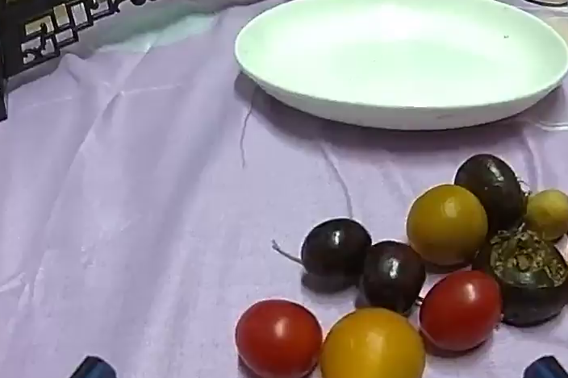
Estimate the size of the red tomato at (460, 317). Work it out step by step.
True size ≈ 3.0 cm
Edges: (460, 271), (460, 351)
Size in the image = 351 − 271 = 80 px
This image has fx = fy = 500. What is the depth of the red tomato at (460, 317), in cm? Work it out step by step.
Distance = focal length × true size ÷ size in the image = 500 × 3.0 ÷ 80 = 18.8 cm
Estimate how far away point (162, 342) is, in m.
0.199
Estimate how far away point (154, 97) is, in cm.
37.9
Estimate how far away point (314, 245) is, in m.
0.206
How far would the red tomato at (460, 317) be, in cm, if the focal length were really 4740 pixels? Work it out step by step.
Distance = focal length × true size ÷ size in the image = 4740 × 3.0 ÷ 80 = 177.8 cm
